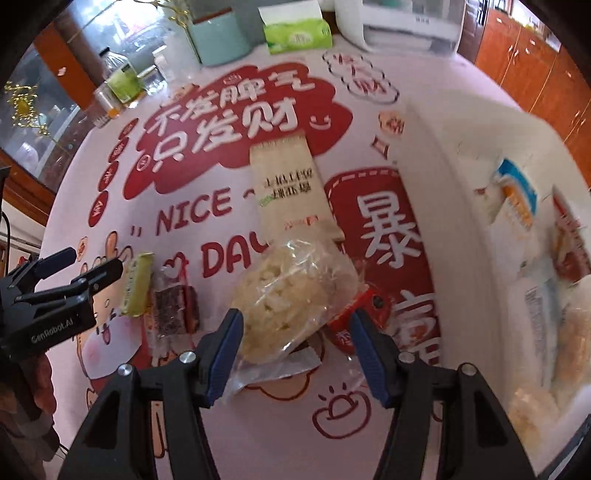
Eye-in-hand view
depth from camera for the white bin at (x=436, y=177)
[m]
=> 0.118 m
How far is the white bin at (x=436, y=177) away from pixel (x=328, y=191)? [m]
=> 0.097 m
If I'm looking through this camera, how far away is pixel (x=122, y=183)? [m]
=> 0.249 m
What's the 3D distance pixel (x=122, y=183) to pixel (x=305, y=359)? [m]
=> 0.334 m
